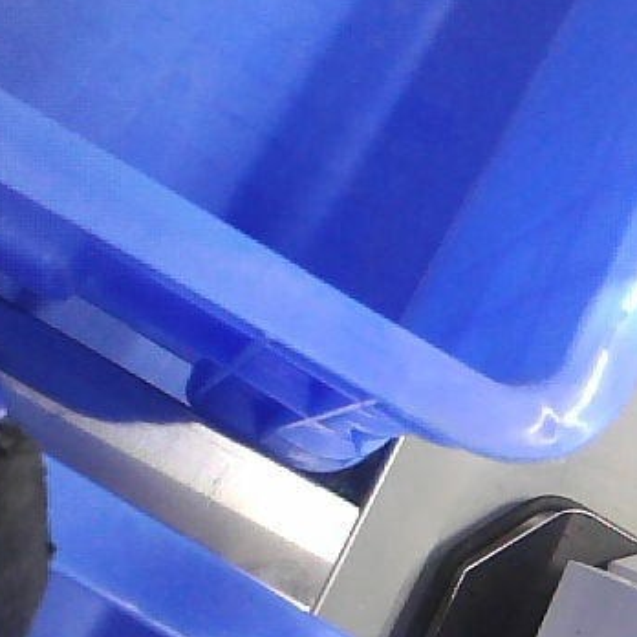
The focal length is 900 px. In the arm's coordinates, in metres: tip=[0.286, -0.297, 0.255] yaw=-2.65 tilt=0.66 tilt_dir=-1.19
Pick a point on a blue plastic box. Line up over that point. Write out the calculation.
Blue plastic box: pixel (374, 143)
Spot straight below the gripper: (287, 549)
Gap right in the image ≈ 0.026 m
Gap up in the image ≈ 0.150 m
Image right, in the arm's axes = (cos(yaw), sin(yaw)) = (cos(-2.65), sin(-2.65)) = (-0.882, -0.472)
Image up, in the arm's axes = (-sin(yaw), cos(yaw)) = (0.472, -0.882)
Move = gap right * image right + gap up * image up = 0.026 * (-0.882, -0.472) + 0.150 * (0.472, -0.882) = (0.048, -0.145) m
New position = tip + move = (0.286, -0.297) + (0.048, -0.145) = (0.334, -0.442) m
Length of the move = sqrt(0.048^2 + (-0.145)^2) = 0.153 m
Lined up already (within 0.02 m)? 0.153 >= 0.02, so no
